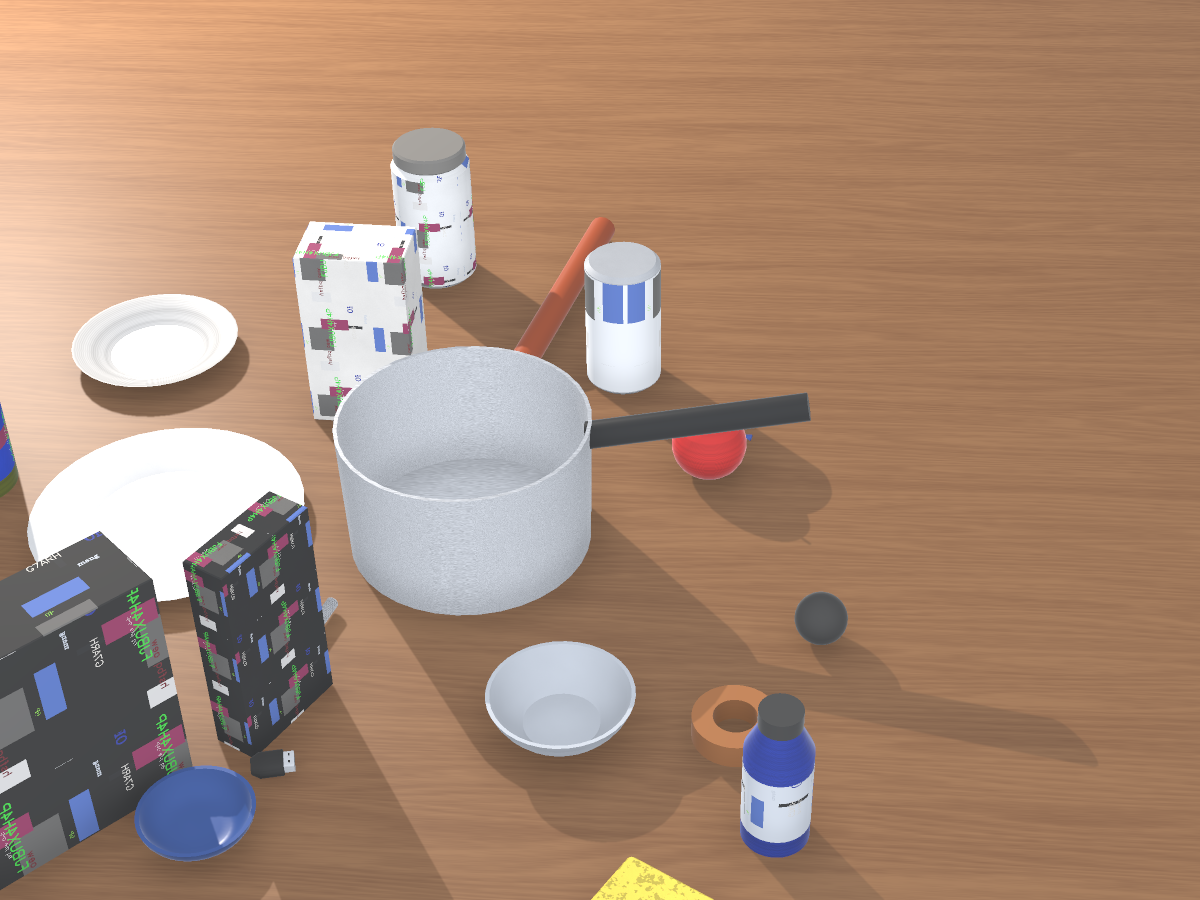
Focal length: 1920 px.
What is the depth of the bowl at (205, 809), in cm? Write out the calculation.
True span ≈ 8.1 cm
Opposite edges: (138, 832), (254, 793)
Apparent span = √((254 - 138)² + (832 - 793)²) = 122 px
Distance from the camera = focal length × true span / apparent span = 1920 × 8.1 / 122 = 127.5 cm
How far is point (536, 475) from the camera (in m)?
1.602
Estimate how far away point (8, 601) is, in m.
1.220
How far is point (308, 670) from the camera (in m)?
1.381
